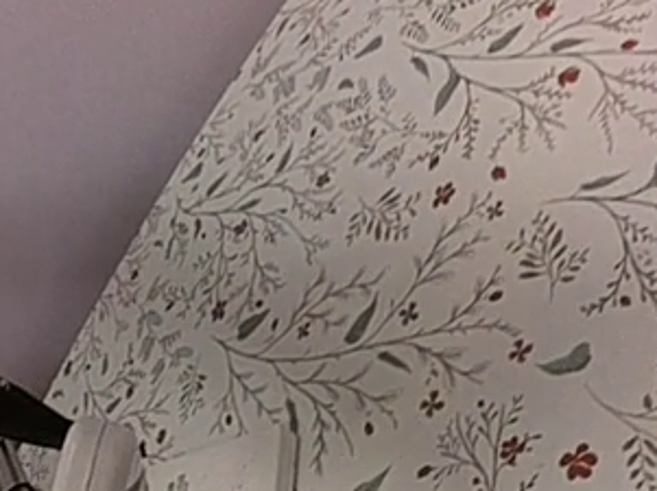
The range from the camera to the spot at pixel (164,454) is 52 centimeters.
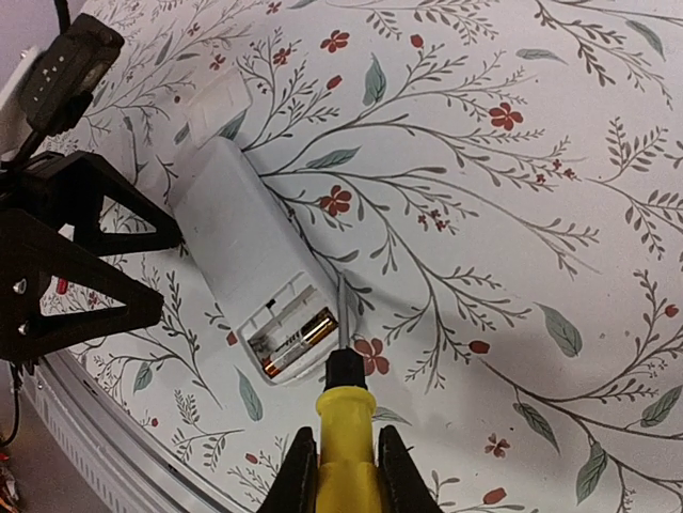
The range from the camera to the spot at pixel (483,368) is 14 centimeters.
